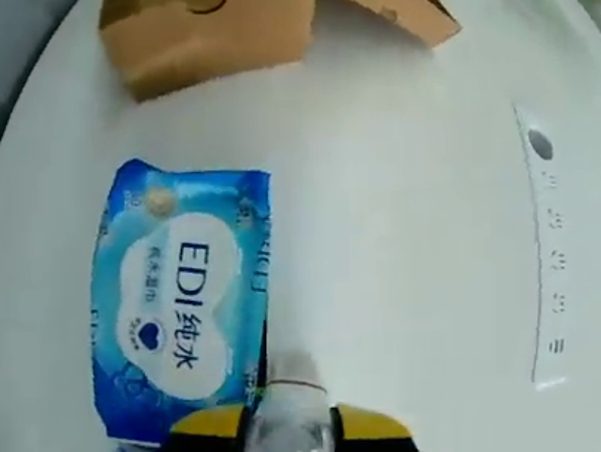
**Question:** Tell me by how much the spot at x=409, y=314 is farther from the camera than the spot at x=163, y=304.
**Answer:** 46 mm

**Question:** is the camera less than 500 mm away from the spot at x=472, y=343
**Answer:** Yes

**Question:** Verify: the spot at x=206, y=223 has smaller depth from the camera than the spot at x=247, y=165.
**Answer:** Yes

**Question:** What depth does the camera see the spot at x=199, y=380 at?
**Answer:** 156 mm

